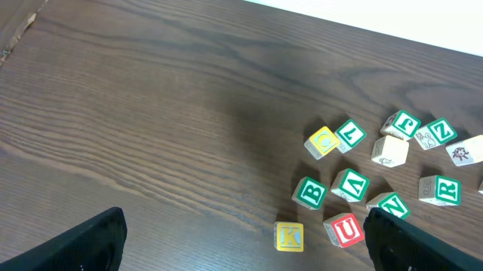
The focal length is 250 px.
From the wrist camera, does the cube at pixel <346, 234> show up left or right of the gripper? right
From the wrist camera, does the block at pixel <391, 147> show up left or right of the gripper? right
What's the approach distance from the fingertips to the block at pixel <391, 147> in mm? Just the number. 200
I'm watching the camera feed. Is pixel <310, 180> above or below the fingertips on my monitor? above
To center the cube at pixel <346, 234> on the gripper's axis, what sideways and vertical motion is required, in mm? right 117, down 151
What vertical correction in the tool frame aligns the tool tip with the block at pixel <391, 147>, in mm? down 76
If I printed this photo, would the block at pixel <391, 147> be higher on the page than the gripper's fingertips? yes
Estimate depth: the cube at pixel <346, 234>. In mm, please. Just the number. 278
